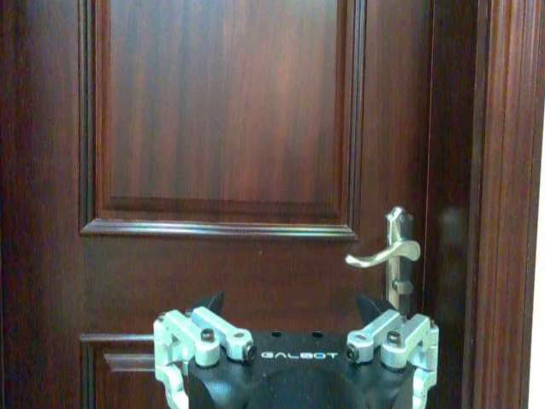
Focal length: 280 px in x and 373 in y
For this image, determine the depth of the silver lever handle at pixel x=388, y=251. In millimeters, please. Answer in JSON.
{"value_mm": 409}
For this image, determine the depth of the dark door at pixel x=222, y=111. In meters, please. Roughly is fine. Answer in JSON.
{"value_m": 0.44}
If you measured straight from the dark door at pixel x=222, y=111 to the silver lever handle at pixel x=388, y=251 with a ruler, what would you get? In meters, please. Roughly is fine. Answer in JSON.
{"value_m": 0.30}
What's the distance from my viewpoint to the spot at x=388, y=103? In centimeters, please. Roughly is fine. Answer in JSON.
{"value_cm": 45}
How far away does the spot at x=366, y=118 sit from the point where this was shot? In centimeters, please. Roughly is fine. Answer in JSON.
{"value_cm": 45}
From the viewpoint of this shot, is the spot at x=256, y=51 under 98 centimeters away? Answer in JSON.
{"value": true}
